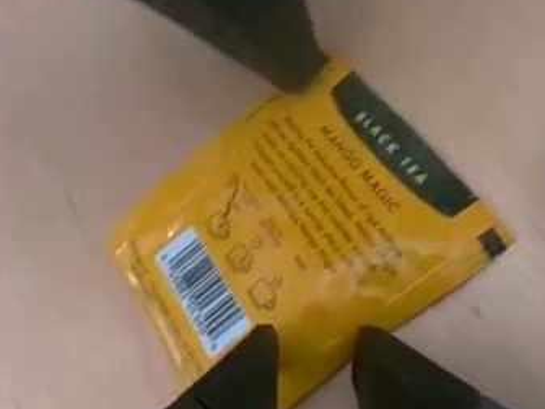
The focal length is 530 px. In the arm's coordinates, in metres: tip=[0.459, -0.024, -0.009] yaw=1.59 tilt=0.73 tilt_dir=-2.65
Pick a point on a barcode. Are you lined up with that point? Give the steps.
Barcode: pixel (199, 290)
Going straight down, the gripper lands at: (321, 362)
Error right in the image ≈ -0.029 m
Error up in the image ≈ 0.018 m
Image right, in the arm's axes = (cos(yaw), sin(yaw)) = (cos(1.59), sin(1.59)) = (-0.019, 1.000)
Image up, in the arm's axes = (-sin(yaw), cos(yaw)) = (-1.000, -0.019)
Move = error right × image right + error up × image up = -0.029 × (-0.019, 1.000) + 0.018 × (-1.000, -0.019) = (-0.017, -0.029) m
Target = tip + move = (0.459, -0.024) + (-0.017, -0.029) = (0.442, -0.053) m
Distance to move = √((-0.017)² + (-0.029)²) = 0.034 m
Lined up (within 0.02 m)? 0.034 ≥ 0.02, so no
